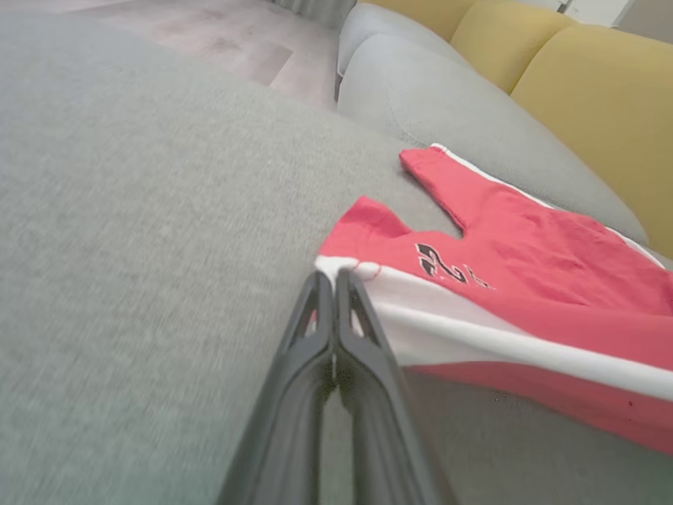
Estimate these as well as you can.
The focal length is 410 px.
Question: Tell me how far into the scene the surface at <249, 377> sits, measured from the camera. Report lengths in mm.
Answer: 161mm.

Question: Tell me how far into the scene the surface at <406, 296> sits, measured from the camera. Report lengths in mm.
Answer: 137mm.

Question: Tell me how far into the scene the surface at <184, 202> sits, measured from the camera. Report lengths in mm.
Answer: 218mm.

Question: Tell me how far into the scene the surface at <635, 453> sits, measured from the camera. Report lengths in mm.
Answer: 195mm.

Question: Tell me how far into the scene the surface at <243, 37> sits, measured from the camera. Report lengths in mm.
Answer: 2035mm.

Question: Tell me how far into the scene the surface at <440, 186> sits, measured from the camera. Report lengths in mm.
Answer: 337mm.

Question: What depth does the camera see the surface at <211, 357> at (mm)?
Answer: 162mm.

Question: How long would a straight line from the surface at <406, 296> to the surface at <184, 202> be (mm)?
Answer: 139mm.

